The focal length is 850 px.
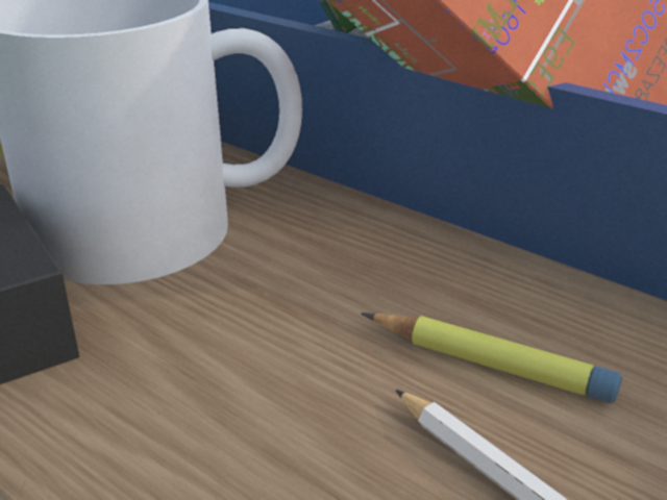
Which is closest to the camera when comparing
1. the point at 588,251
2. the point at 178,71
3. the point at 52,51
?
the point at 52,51

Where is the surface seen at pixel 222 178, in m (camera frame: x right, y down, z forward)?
(-0.049, -0.032, 0.378)

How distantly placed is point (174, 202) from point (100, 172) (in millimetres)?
33

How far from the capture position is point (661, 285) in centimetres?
33.5

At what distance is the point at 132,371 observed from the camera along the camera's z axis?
0.30m

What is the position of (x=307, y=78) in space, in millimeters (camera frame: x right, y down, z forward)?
(-13, -84, 417)

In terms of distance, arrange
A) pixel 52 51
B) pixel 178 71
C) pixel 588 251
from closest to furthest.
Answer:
pixel 52 51, pixel 178 71, pixel 588 251

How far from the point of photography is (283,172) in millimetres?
444

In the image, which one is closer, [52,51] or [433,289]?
[52,51]

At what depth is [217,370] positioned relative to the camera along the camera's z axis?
303 millimetres

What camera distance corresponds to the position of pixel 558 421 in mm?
277

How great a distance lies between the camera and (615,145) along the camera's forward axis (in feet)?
1.06

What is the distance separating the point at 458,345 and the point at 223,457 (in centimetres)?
9.1

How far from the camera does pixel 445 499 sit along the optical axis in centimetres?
24.9

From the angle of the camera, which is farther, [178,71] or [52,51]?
[178,71]

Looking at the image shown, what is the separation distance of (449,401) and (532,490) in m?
0.05

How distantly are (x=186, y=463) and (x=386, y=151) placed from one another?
0.630 ft

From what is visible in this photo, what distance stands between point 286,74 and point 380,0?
0.172 feet

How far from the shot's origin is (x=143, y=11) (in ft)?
1.25

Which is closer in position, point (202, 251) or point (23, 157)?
point (23, 157)

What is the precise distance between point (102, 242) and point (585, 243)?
19.7 centimetres

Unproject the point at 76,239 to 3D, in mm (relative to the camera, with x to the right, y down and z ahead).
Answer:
(-104, -4, 343)

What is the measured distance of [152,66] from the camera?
316 mm
